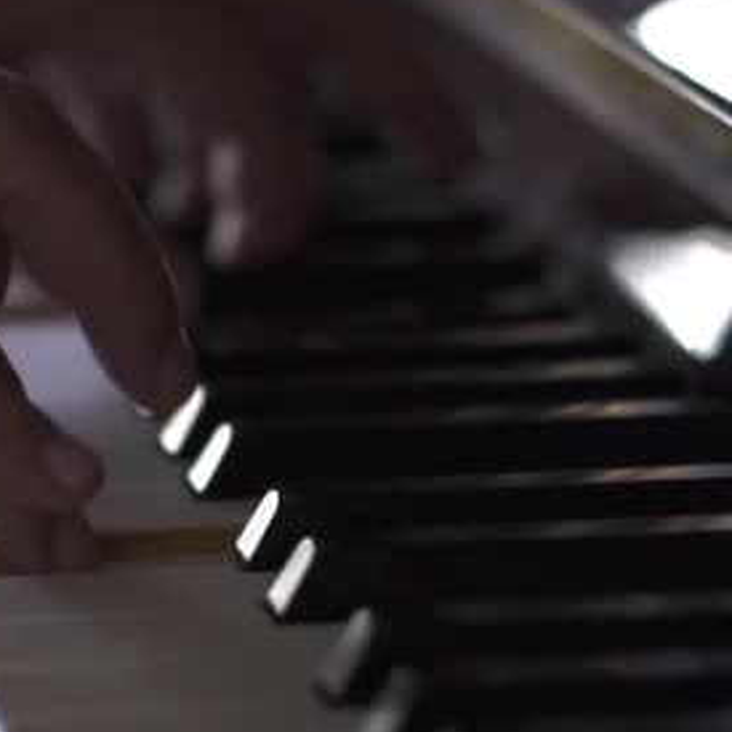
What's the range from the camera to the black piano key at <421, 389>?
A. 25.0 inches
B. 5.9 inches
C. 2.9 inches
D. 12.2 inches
A

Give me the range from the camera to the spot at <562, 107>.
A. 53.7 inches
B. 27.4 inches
B

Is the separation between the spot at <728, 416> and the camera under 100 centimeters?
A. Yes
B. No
A

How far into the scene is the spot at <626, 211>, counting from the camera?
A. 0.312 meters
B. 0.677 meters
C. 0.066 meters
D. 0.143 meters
B

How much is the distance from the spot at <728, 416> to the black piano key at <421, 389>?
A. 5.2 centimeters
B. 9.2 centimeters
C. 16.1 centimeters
A

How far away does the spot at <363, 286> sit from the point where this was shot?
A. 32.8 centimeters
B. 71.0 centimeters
B

